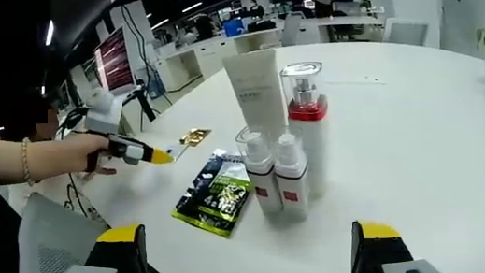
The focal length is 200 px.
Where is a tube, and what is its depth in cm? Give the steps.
Position in the image: (256, 90)
Edge pixels: (237, 99), (281, 92)
Apparent span = √((281 − 237)² + (99 − 92)²) = 45 px
Real span ≈ 5.0 cm
Depth = focal length × real span / apparent span = 200 × 5.0 / 45 = 22.2 cm
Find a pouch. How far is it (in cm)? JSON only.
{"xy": [216, 193], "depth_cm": 29.9}
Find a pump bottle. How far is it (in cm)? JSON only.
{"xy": [306, 134], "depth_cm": 19.4}
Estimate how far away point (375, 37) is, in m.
2.351
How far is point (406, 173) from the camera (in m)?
0.219
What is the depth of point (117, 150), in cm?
29.5
